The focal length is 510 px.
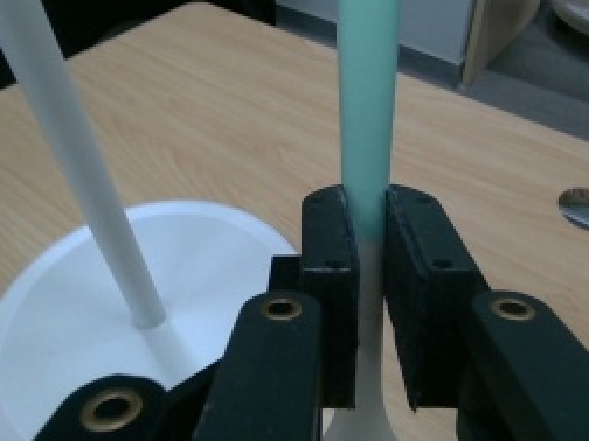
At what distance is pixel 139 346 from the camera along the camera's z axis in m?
0.317

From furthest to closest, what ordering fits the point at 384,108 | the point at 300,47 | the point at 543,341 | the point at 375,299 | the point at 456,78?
1. the point at 456,78
2. the point at 300,47
3. the point at 375,299
4. the point at 384,108
5. the point at 543,341

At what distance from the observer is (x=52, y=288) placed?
1.157 ft

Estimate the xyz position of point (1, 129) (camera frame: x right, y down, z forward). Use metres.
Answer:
(-0.283, -0.089, 0.502)

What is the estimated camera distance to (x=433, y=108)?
0.485 meters

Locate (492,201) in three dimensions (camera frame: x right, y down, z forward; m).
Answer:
(0.158, -0.015, 0.397)

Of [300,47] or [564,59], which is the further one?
[564,59]

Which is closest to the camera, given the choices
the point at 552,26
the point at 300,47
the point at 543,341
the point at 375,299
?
the point at 543,341

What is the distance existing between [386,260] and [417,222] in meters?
0.016

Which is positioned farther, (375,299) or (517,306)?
(375,299)

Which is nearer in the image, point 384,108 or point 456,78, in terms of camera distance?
point 384,108

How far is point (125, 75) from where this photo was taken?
558mm

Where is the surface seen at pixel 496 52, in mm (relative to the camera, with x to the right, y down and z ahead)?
(675, -561, 1631)

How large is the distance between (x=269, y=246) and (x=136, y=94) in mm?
267

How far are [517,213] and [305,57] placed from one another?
11.83 inches

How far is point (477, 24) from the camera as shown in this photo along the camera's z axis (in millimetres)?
1410

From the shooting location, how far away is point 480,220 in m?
0.384

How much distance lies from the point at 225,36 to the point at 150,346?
41.9 centimetres

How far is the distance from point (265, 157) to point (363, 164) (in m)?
0.361

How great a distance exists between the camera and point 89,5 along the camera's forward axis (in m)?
1.647

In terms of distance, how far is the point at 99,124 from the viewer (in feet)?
1.630

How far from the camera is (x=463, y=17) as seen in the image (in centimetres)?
141.1

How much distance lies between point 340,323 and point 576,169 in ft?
1.362
